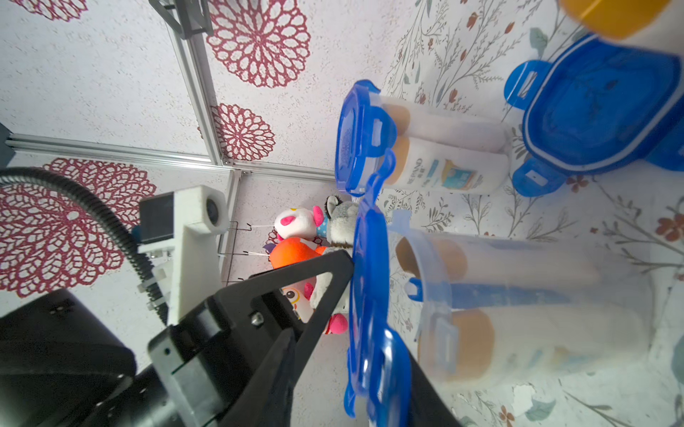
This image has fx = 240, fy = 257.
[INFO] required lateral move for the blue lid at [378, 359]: right
